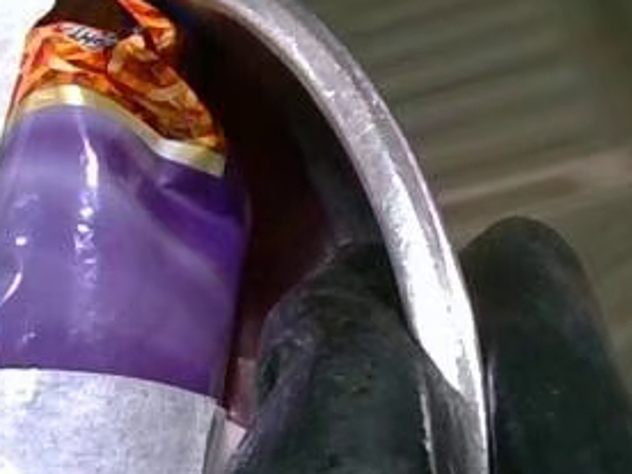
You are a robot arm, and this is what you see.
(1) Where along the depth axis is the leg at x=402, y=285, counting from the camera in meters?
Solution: Not in the image
(2) Estimate depth: the spot at pixel x=237, y=312. Use meters.
Solution: 0.118 m
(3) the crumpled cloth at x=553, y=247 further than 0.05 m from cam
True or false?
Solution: Not in this picture
(4) Locate a glossy purple-and-orange plastic packet and estimate the distance from the camera (meters).
Solution: x=88, y=294, 0.102 m
(5) The spot at pixel x=10, y=76 vs the spot at pixel x=585, y=337, which is nearer the lens?
Solution: The spot at pixel x=585, y=337
